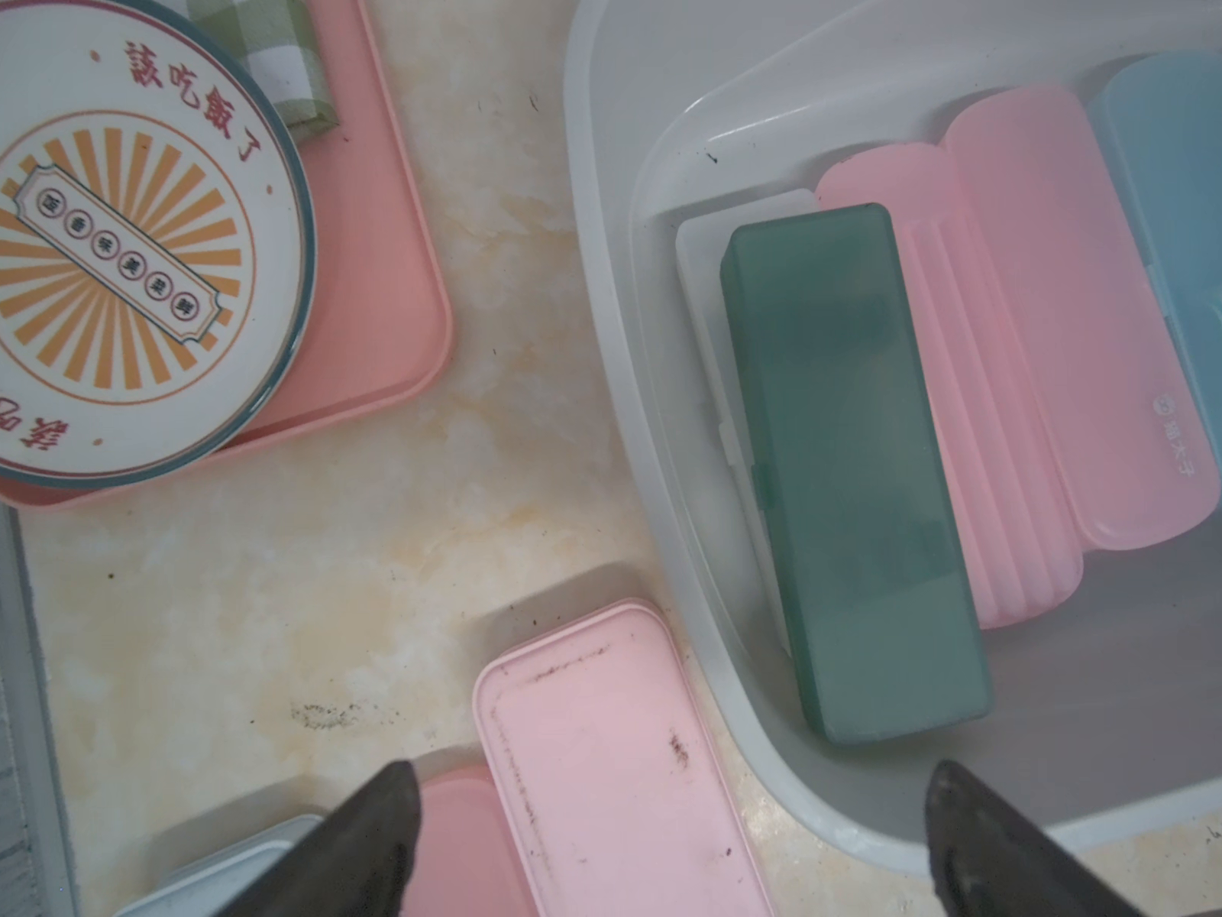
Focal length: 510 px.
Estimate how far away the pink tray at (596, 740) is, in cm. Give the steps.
Real span ~ 8.7 cm
Edge pixels: (510, 824), (712, 751)
Apparent span = sqrt((712 - 510)**2 + (824 - 751)**2) = 215 px
Distance = focal length * real span / apparent span = 510 * 8.7 / 215 = 20.6 cm
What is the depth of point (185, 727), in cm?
23.6
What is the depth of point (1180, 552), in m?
0.257
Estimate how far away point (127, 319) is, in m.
0.238
